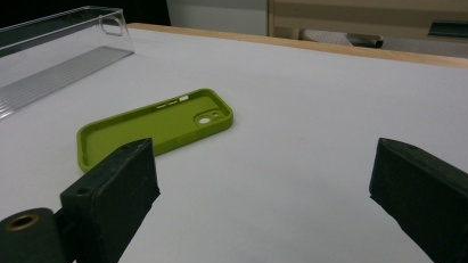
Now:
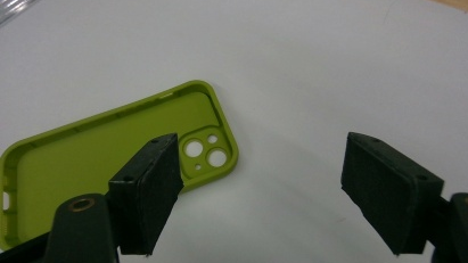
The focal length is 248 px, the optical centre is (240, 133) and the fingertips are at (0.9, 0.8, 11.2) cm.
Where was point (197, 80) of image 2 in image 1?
[204, 88]
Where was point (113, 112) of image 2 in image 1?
[148, 106]
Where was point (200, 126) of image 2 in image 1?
[207, 109]
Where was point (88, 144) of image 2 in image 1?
[133, 124]
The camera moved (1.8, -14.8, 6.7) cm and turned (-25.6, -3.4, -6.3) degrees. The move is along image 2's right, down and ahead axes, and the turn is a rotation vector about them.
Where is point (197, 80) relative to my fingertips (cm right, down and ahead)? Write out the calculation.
Same point in image 1: (204, 88)
Lens distortion: small
Without the rotation = (204, 88) rotated by (25.6, 3.4, 6.3) degrees = (226, -49)
Disparity in y = -49 - 80 = -129 px
Pixels from centre = -49 - 133 = -182 px
Depth = (focal length * move down - pixels from centre * move ahead) / disparity = (248 * (-14.8) - (-182) * 6.7) / (-129) = (-3670.4 - (-1219.4)) / (-129) = -2451 / (-129) = 19.0 cm
Right of the camera = (x - centre x) * depth / focal length = (197 - 240) * 19.0 / 248 = -3.3 cm
Down from the camera = (y - centre y) * depth / focal length = (80 - 133) * 19.0 / 248 = -4.1 cm
From the fingertips = (right, down, depth) - fingertips = (-3.3, -4.1, 19.0) - (0.9, 0.8, 11.2) = (-4.2, -4.9, 7.8) cm
Between the fingers? no
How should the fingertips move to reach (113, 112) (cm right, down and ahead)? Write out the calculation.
Same point in image 1: (148, 106)
Lens distortion: small
Without the rotation = (148, 106) rotated by (25.6, 3.4, 6.3) degrees = (161, -30)
Disparity in y = -30 - 112 = -142 px
Pixels from centre = -30 - 133 = -163 px
Depth = (focal length * move down - pixels from centre * move ahead) / disparity = (248 * (-14.8) - (-163) * 6.7) / (-142) = (-3670.4 - (-1092.1)) / (-142) = -2578.3 / (-142) = 18.2 cm
Right of the camera = (x - centre x) * depth / focal length = (113 - 240) * 18.2 / 248 = -9.3 cm
Down from the camera = (y - centre y) * depth / focal length = (112 - 133) * 18.2 / 248 = -1.5 cm
From the fingertips = (right, down, depth) - fingertips = (-9.3, -1.5, 18.2) - (0.9, 0.8, 11.2) = (-10.2, -2.3, 7.0) cm
Between the fingers? no
